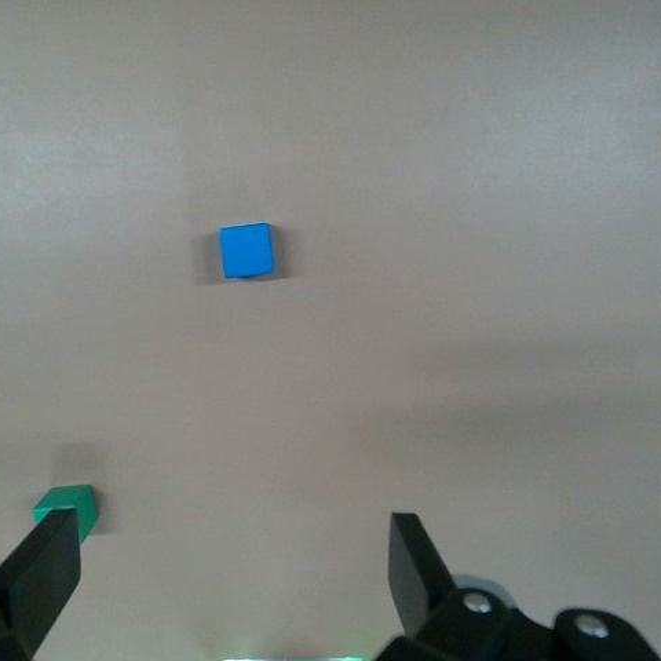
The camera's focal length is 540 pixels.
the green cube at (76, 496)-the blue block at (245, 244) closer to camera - the blue block
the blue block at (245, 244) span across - 4.9 centimetres
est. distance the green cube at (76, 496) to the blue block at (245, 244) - 35.3 centimetres
